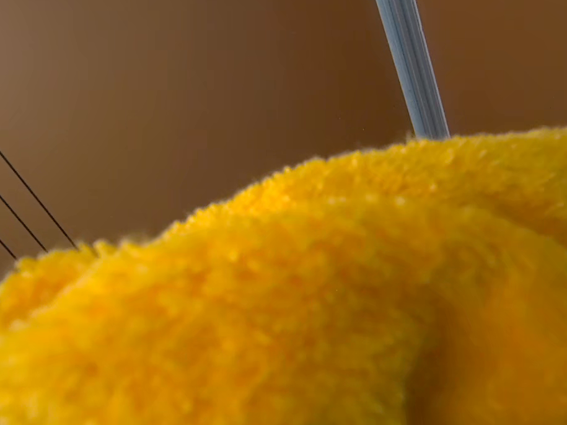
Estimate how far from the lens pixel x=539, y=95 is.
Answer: 58.5 cm.
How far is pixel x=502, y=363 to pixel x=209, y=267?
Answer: 4.3 cm.
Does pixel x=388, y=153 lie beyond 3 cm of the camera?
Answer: Yep.
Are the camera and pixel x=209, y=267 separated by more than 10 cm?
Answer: Nope.
